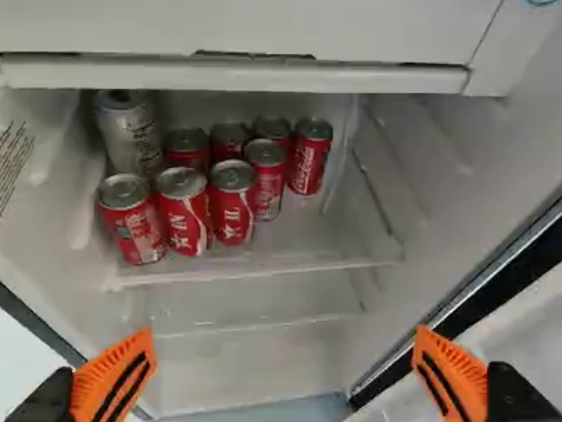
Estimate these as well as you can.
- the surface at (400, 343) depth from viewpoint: 48 cm
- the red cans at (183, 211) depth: 38 cm
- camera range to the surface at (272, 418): 63 cm
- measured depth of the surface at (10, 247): 23 cm
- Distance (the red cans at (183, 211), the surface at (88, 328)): 16 cm
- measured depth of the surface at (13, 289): 25 cm
